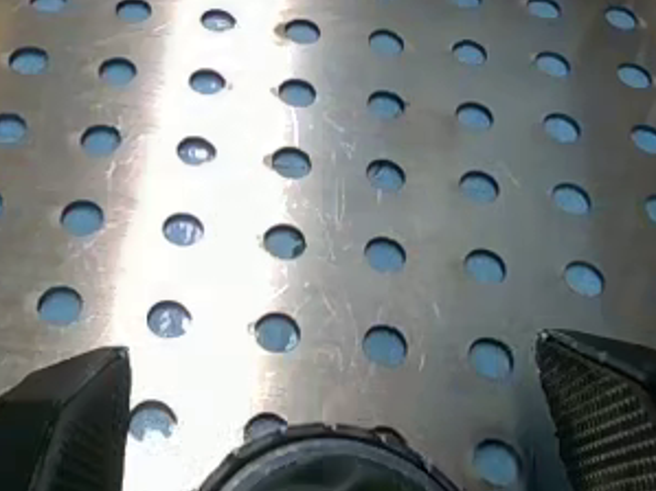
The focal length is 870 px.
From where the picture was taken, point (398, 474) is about 0.085 meters away.
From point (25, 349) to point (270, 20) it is 0.080 meters.
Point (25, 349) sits 0.121 meters from the camera.
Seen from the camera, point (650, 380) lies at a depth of 0.086 meters.
